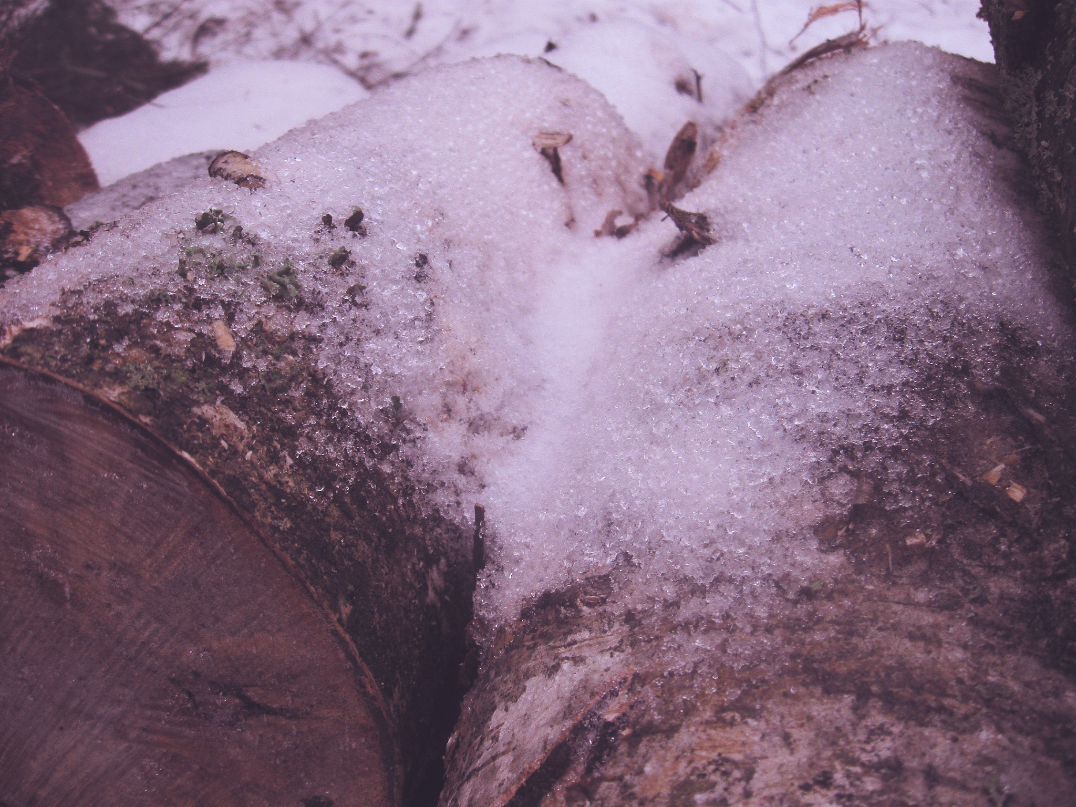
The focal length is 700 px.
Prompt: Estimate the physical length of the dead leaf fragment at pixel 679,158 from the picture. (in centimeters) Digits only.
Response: 4.5

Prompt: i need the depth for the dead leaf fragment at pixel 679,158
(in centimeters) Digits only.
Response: 37.6

